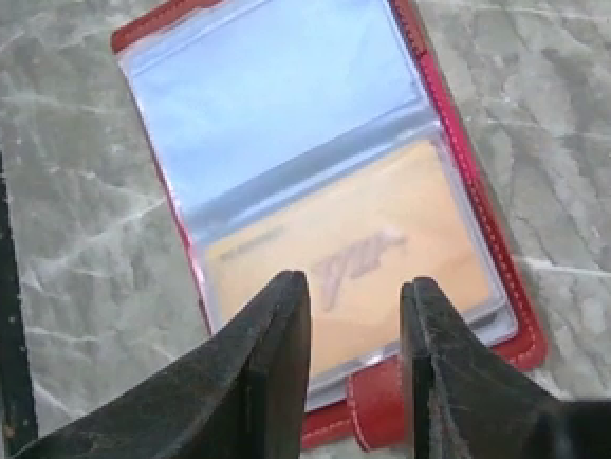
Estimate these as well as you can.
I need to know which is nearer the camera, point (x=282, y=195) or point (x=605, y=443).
point (x=605, y=443)

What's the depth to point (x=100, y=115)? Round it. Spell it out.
twelve inches

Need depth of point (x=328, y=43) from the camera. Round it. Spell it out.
ten inches

